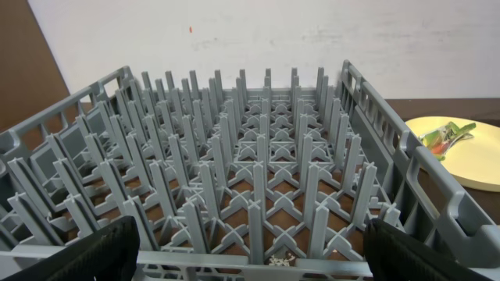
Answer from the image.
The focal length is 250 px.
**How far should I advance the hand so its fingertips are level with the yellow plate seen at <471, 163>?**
Along the tool axis, the yellow plate seen at <471, 163> sits beyond the tool tip by 0.245 m.

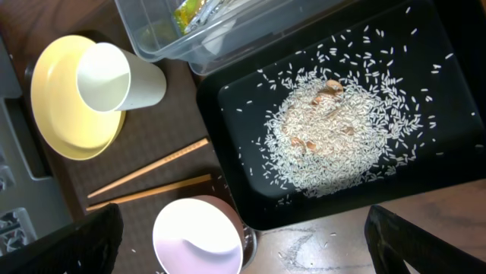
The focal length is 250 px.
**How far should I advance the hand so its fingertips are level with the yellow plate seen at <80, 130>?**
Along the tool axis, the yellow plate seen at <80, 130> sits beyond the tool tip by 0.285 m.

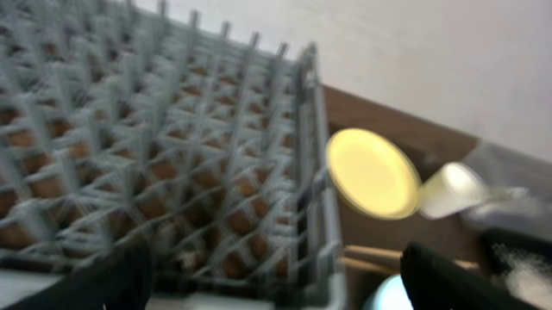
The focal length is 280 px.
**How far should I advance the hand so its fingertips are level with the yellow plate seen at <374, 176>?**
Along the tool axis, the yellow plate seen at <374, 176> sits beyond the tool tip by 0.367 m.

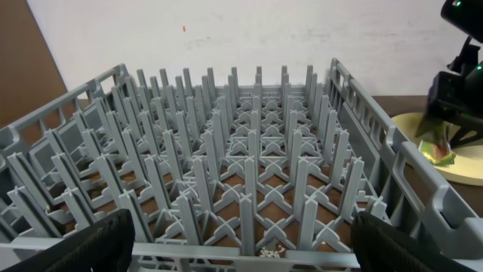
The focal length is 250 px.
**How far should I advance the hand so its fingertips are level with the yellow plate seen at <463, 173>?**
Along the tool axis, the yellow plate seen at <463, 173> sits beyond the tool tip by 0.210 m.

